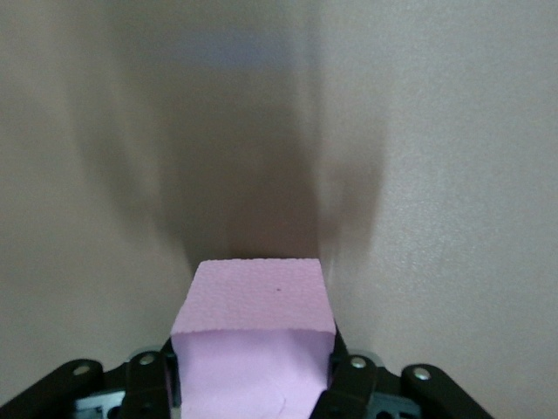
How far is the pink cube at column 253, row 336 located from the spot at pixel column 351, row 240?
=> 6.9 cm
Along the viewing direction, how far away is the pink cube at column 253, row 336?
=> 11.6 cm
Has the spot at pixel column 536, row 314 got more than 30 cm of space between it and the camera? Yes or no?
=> no
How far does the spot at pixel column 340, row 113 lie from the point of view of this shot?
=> 14.3 cm
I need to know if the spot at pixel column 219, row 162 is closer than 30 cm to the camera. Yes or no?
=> yes
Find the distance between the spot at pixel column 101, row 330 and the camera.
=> 20.5 cm
